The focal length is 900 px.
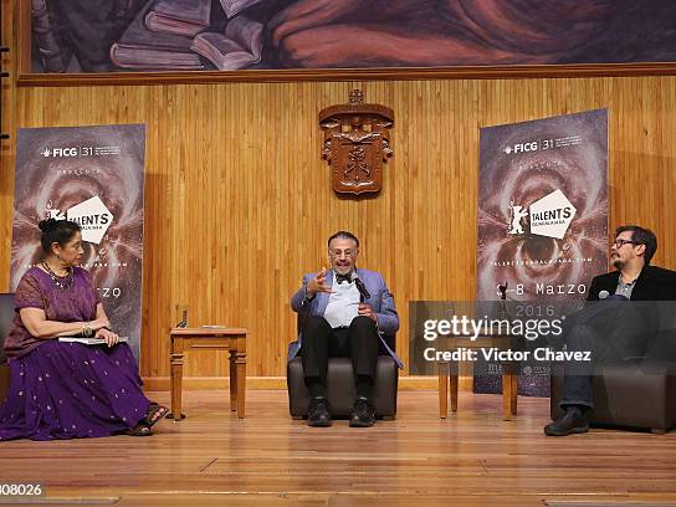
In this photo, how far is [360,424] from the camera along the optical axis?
4453 mm

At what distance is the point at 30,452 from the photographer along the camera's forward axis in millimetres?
3656

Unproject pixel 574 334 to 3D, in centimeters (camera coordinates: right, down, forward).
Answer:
(115, 40, 436)

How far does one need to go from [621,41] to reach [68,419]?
455cm

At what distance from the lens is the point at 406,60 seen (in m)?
6.54

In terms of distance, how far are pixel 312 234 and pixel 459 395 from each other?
1.57m

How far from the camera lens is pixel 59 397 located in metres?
4.18

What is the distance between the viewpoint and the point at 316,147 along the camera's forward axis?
21.6 feet

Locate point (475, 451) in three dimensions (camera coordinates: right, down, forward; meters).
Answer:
(0.55, 0.80, 3.62)

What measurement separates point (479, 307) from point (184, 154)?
2.41 m

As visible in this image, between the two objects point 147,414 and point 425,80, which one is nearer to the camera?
point 147,414

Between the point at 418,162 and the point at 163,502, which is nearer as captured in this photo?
the point at 163,502

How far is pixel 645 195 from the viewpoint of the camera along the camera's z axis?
6.31 metres

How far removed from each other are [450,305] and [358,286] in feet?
5.72

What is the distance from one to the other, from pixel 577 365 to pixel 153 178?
3.61 m

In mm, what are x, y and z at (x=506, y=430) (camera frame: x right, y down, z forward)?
(809, 851, 4314)

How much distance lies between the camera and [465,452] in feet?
11.8

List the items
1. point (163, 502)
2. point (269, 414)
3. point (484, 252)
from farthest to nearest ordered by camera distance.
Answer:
point (484, 252)
point (269, 414)
point (163, 502)

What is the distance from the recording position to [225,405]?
548 cm

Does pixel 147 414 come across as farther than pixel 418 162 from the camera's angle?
No

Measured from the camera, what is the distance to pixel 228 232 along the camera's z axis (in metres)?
6.58

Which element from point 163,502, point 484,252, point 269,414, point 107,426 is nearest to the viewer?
point 163,502

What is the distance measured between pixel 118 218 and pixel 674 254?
3883mm
